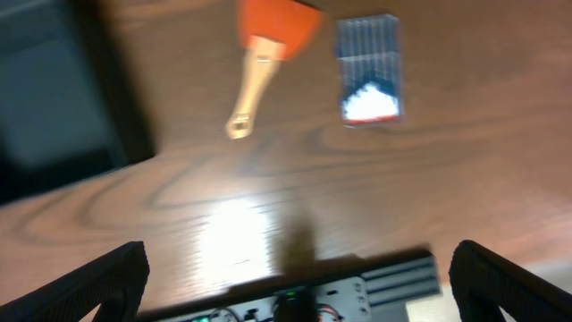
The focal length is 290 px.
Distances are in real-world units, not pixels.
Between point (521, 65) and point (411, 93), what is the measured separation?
0.145 m

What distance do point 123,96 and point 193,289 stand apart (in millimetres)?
279

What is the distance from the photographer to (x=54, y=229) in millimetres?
399

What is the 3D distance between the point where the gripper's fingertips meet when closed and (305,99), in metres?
0.303

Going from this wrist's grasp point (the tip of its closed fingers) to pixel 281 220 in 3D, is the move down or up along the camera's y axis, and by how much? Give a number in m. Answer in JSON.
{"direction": "down", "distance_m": 0.048}

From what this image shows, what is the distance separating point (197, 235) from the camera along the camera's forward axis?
0.402 meters

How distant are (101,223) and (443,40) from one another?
0.514 meters

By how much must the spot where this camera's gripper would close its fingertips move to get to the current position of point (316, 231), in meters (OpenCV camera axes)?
(0.046, 0.064, 0.307)

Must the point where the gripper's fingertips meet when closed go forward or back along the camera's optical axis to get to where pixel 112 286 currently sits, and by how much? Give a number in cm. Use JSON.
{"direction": "back", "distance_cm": 1.9}

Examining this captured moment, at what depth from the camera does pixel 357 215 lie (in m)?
0.399

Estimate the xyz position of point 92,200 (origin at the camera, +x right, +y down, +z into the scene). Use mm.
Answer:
(-261, 56, 393)

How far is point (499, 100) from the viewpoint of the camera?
376 millimetres

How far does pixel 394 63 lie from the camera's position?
1.206ft

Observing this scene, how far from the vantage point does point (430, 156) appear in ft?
1.269

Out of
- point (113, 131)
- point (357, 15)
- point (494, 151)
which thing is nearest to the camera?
point (113, 131)

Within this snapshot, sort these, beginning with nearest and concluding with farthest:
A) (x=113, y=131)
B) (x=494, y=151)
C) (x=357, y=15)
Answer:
(x=113, y=131) < (x=357, y=15) < (x=494, y=151)

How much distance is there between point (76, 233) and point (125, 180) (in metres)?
0.107

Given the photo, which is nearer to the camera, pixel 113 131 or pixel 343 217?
pixel 113 131

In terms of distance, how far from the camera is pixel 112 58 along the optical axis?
0.355m

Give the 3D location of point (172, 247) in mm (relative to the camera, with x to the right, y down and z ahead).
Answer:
(-155, 122, 404)

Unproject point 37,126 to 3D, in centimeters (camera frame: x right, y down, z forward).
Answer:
(-32.0, -4.3, 37.4)

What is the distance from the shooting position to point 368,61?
1.202ft

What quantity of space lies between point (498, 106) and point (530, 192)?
13.0 centimetres

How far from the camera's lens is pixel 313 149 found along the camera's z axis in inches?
15.14

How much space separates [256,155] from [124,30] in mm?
225

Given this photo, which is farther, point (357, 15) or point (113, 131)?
point (357, 15)

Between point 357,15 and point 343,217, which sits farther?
point 343,217
